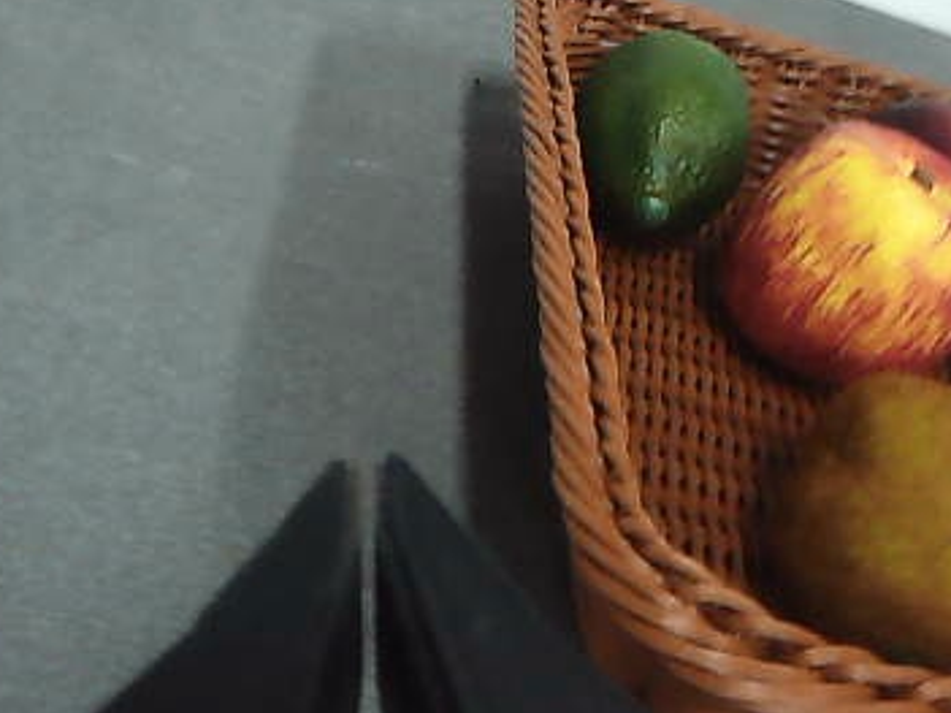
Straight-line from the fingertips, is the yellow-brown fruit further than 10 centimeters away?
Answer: Yes.
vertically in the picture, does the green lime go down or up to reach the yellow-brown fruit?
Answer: Down.
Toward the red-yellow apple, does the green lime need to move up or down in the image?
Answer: Down.
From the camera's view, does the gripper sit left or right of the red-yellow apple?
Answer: Left.
